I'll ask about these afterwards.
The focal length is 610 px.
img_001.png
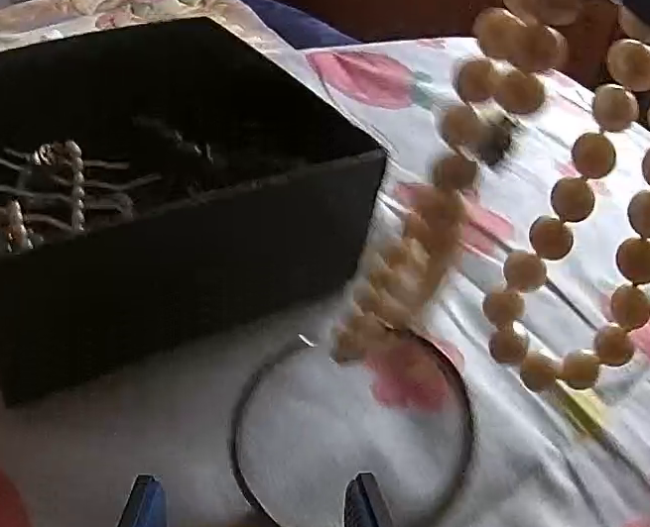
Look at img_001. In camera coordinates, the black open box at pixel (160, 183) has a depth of 22.3 cm.
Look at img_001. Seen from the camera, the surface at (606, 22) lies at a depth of 120.4 cm.
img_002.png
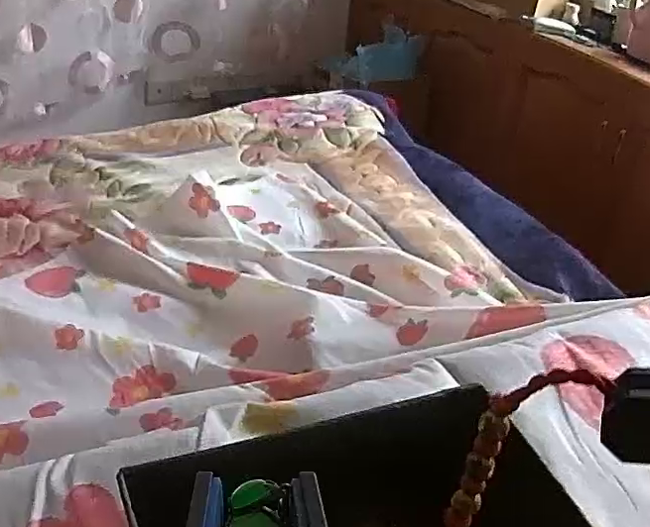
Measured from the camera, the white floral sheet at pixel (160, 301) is 73.2 cm away.
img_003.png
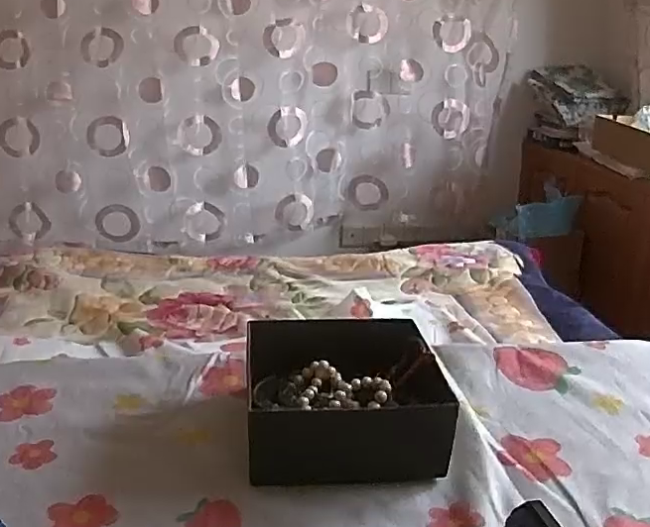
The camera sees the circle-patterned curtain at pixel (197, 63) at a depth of 204.5 cm.
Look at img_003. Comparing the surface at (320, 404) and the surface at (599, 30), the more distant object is the surface at (599, 30).
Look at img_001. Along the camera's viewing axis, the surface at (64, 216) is 20.5 cm out.
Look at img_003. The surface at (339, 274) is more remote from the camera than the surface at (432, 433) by 111.8 cm.
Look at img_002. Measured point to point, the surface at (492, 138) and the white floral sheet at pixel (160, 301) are 127.4 cm apart.
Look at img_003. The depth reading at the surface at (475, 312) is 130.4 cm.
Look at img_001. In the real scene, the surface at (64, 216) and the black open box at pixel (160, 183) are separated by 3.8 cm, point to point.
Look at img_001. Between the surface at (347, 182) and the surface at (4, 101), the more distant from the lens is the surface at (4, 101).
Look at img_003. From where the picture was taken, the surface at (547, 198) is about 224.4 cm away.
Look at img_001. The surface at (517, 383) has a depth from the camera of 20.3 cm.
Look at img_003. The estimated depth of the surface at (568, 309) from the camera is 133.8 cm.
